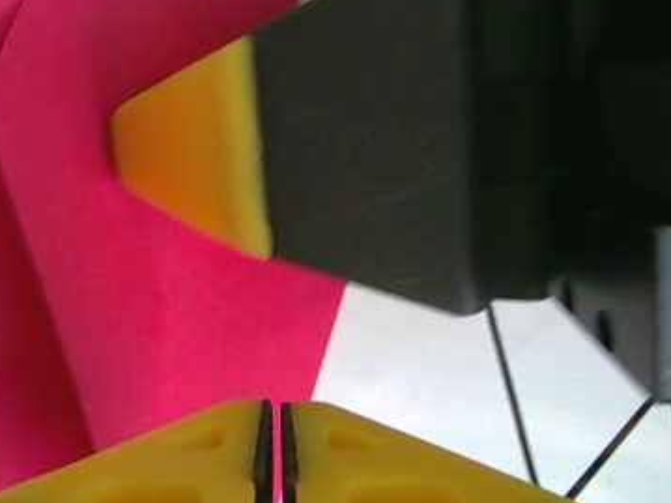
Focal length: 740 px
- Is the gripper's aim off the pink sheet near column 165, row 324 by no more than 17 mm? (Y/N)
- N.
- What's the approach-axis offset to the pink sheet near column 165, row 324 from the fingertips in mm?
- Approximately 48 mm.
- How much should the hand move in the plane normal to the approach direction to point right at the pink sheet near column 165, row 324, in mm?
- 22 mm to the left / 21 mm down.
